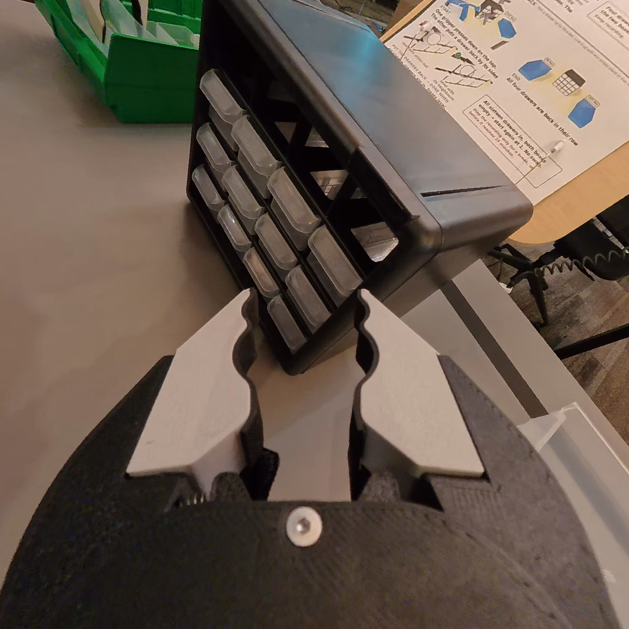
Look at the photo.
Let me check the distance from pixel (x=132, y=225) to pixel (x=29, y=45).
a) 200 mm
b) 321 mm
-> b)
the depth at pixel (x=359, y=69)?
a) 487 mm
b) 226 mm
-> b)
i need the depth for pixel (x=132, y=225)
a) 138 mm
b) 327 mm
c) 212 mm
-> b)
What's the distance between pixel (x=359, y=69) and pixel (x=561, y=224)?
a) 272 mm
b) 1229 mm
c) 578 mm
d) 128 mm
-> a)
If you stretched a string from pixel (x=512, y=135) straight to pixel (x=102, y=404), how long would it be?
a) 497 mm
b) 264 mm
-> a)
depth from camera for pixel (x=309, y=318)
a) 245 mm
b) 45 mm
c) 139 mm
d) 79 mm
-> a)
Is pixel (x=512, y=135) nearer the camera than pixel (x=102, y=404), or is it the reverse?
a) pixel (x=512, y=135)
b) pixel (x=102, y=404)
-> b)
